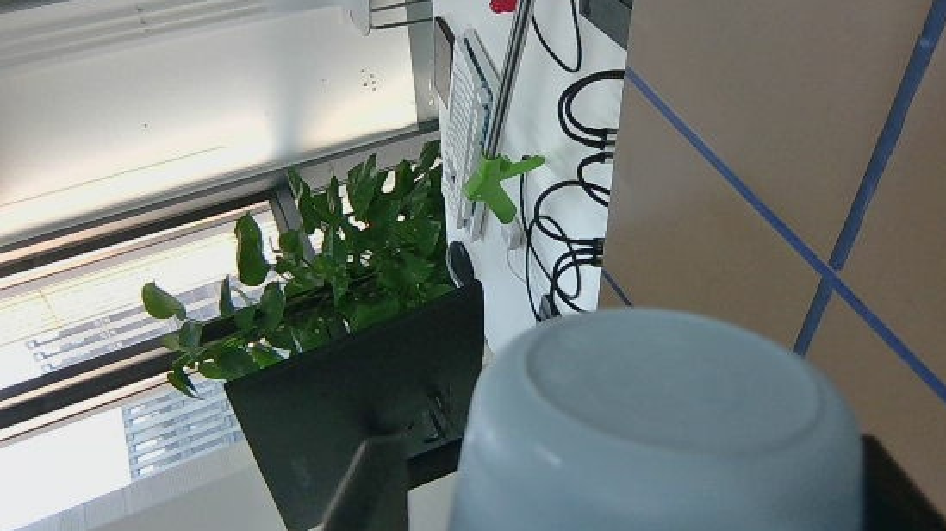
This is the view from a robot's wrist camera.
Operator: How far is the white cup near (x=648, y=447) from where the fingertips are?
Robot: Estimated at 0.024 m.
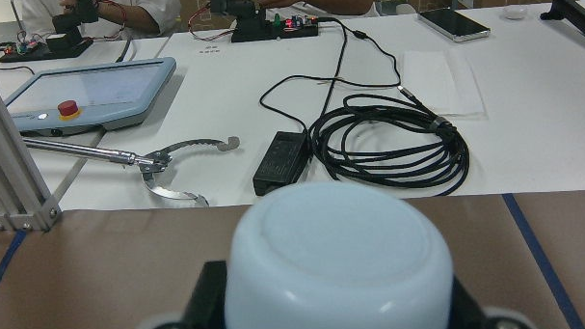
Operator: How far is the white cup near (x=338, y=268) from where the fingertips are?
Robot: Estimated at 0.057 m.
